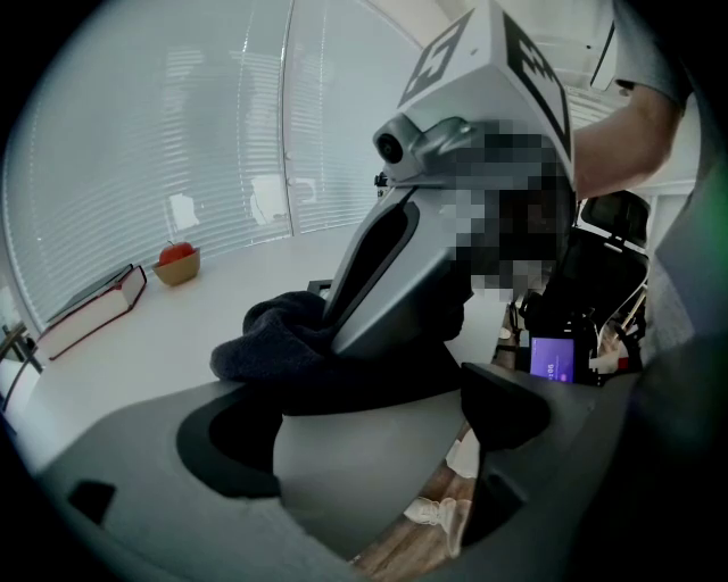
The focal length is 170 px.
the spot at pixel (225, 269) z distance from camera: 31 cm
the spot at pixel (386, 265) z distance from camera: 10 cm
the spot at pixel (440, 262) z distance from camera: 7 cm
the spot at pixel (428, 244) z distance from camera: 8 cm
the spot at pixel (249, 274) z distance from camera: 28 cm
the spot at pixel (248, 182) z distance from camera: 45 cm
